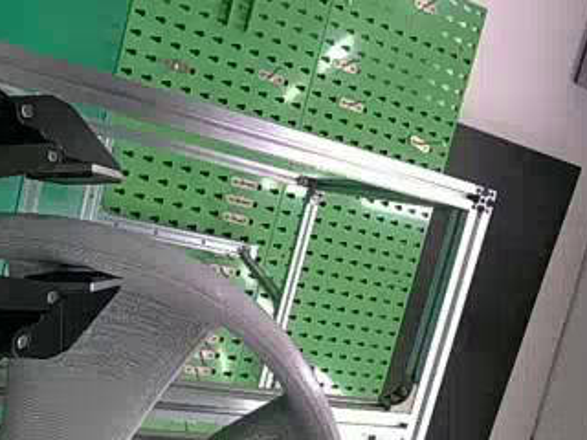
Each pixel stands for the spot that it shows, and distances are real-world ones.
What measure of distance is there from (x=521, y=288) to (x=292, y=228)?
0.99 metres

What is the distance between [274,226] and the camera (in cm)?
113.6

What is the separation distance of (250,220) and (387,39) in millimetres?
680

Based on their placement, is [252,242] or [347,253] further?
[347,253]

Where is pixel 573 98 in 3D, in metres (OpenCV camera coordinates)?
(1.090, -0.476, 1.575)

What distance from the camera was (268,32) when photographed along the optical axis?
108.2 centimetres

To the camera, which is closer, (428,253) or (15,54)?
(15,54)

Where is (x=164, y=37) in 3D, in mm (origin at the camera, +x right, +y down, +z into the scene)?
(-333, -469, 1004)

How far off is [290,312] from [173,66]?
2.473 feet

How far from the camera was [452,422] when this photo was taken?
1505 millimetres

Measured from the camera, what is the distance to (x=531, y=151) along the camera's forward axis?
148.4cm

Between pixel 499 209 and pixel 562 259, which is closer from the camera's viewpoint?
pixel 499 209

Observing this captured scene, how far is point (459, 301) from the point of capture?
1.082ft

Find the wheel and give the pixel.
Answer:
[103, 365]

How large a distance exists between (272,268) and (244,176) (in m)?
0.28

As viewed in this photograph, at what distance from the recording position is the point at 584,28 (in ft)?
5.12

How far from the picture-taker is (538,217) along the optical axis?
1525 millimetres

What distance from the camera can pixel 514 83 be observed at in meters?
1.49
